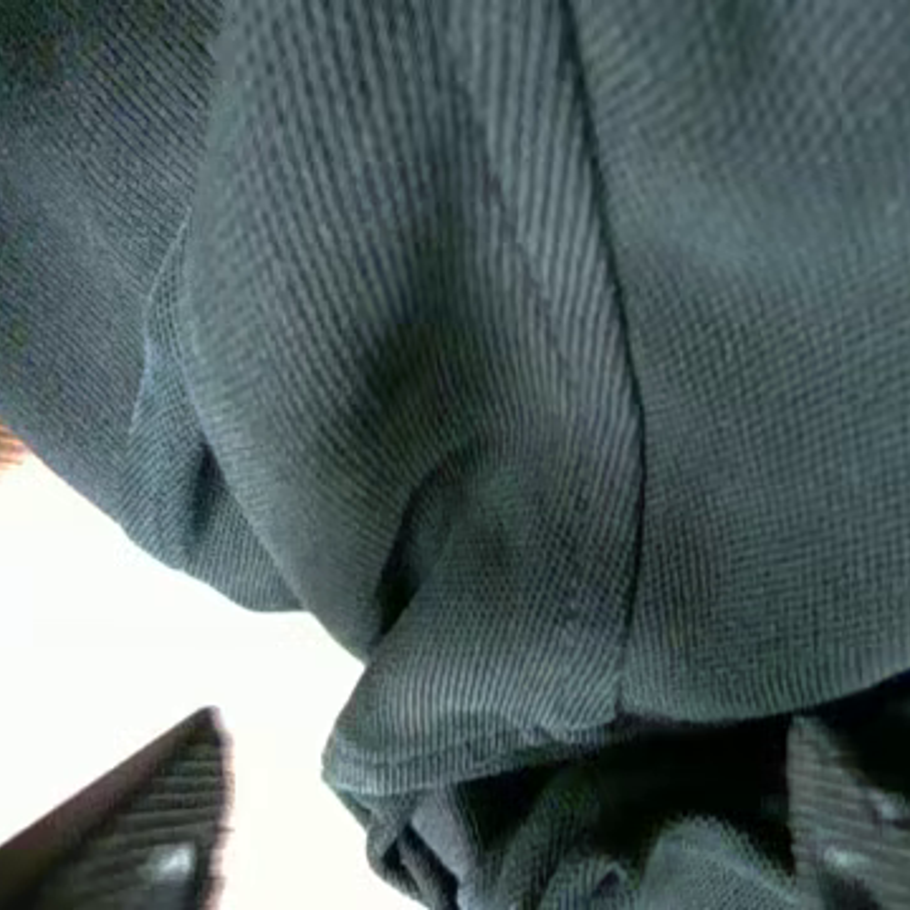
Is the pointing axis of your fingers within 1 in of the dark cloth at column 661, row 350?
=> No
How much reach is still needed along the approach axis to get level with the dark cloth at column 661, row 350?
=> 0.6 cm
